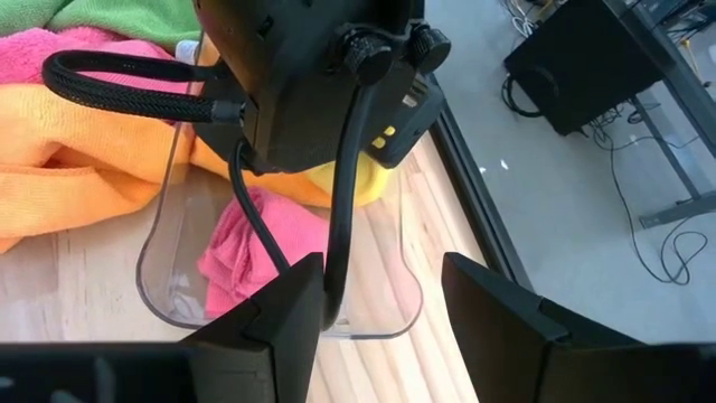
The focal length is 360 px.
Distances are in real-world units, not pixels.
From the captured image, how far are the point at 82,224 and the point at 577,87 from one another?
7.513 feet

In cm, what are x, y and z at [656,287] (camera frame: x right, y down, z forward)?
(167.2, 46.8, 201.4)

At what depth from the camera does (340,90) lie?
0.390 ft

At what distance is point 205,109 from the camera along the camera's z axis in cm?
13.6

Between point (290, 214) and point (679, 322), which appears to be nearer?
point (290, 214)

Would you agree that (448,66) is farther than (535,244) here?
Yes

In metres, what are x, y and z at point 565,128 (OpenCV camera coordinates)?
(1.208, -0.436, 2.097)

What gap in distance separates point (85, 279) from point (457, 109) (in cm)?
186.4

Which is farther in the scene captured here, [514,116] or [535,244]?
[514,116]

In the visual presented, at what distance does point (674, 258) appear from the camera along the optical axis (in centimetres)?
218.3

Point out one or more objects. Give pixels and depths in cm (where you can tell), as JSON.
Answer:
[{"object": "pink towel", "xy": [242, 242], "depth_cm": 26.7}, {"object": "clear plastic tray", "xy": [157, 263]}]

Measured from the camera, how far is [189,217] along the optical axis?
30.2 centimetres

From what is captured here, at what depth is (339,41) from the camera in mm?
103

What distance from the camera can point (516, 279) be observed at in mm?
408

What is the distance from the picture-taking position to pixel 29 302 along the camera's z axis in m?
0.238

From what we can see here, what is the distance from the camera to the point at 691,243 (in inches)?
91.13

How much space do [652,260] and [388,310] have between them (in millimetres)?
2434
